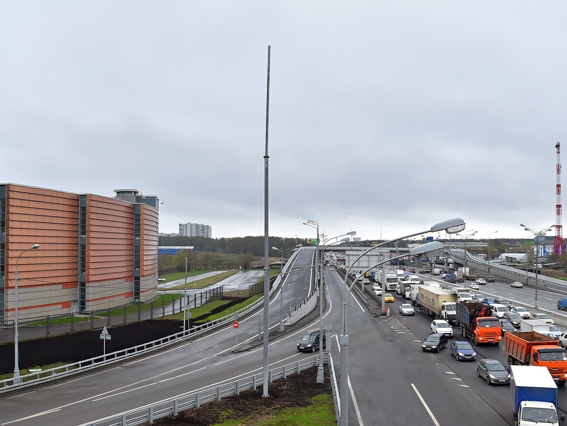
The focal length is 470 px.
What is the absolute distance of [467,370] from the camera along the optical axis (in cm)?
3042

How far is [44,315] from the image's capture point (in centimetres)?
5540

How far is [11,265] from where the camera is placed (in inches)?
2042

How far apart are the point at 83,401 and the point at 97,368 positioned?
917 centimetres

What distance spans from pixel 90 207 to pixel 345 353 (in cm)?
5794

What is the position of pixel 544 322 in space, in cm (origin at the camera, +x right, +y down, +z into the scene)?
(2218, 933, 3841)

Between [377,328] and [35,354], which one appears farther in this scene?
[377,328]

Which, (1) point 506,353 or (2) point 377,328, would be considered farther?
(2) point 377,328

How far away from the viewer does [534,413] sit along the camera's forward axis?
18.2m

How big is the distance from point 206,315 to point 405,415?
43164 millimetres

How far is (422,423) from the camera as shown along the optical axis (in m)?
20.7

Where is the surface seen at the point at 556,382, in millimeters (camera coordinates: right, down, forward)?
(15835, 9811, 26062)

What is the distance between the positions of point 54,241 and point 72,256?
346cm

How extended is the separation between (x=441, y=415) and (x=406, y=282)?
56.3m

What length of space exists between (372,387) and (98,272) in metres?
48.5

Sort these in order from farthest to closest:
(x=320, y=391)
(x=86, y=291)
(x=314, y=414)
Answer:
(x=86, y=291)
(x=320, y=391)
(x=314, y=414)

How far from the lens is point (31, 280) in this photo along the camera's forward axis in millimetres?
54623

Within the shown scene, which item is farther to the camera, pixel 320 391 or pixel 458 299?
pixel 458 299

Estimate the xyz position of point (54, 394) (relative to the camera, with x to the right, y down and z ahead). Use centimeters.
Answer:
(-1389, 1108, 2828)

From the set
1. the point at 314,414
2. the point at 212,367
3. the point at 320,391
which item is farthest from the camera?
the point at 212,367

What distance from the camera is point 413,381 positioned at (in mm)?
27957

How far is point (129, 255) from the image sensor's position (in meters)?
74.9

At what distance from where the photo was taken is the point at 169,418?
2234 centimetres
